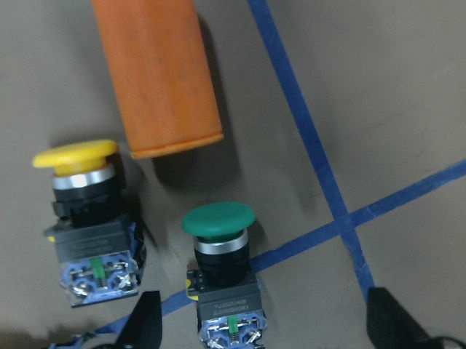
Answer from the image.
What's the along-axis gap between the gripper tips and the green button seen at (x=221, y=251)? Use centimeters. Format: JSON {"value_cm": 1.3}
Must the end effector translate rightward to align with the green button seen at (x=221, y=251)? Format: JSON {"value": false}
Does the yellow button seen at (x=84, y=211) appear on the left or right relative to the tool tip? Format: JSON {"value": "left"}
